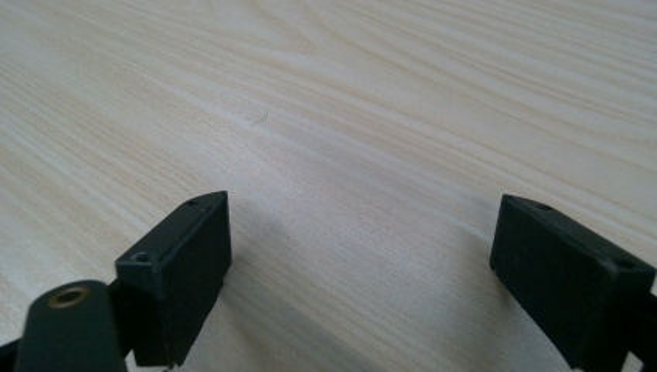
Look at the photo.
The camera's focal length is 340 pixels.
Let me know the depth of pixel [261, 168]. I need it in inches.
That's 4.7 inches.

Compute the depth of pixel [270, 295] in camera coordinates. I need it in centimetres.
Depth: 9.9 centimetres.

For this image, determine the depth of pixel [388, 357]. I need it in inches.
Estimated at 3.6 inches.

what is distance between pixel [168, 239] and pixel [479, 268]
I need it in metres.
About 0.087 metres apart.

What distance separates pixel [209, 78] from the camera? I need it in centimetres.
Depth: 14.1 centimetres.

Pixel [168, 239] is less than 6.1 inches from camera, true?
Yes

